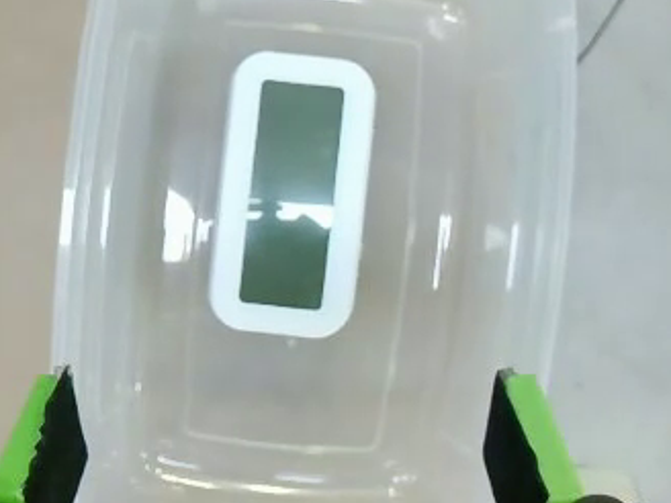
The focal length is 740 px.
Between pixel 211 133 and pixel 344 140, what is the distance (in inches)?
3.30

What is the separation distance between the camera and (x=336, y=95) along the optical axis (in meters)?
0.348

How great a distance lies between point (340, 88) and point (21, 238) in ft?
0.644

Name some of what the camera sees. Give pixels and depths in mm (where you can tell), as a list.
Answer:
- clear plastic tub (123,39)
- unwrapped white clock (297,195): 350 mm

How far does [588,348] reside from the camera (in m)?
1.329

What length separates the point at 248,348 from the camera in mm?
412

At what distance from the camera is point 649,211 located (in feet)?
4.317

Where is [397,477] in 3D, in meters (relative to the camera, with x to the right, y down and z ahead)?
(0.039, 0.134, 0.428)

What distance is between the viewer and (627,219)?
1313 millimetres

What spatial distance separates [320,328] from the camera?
1.176ft

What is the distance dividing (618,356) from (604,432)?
150mm

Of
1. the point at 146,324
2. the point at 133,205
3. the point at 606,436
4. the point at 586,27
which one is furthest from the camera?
the point at 606,436

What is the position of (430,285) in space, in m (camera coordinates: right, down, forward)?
(0.054, 0.019, 0.417)

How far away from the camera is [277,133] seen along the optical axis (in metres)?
0.346

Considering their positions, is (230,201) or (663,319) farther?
(663,319)

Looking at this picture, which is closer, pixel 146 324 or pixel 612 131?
pixel 146 324

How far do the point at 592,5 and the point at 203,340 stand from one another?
113.7 centimetres

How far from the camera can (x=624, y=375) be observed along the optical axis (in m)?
1.344
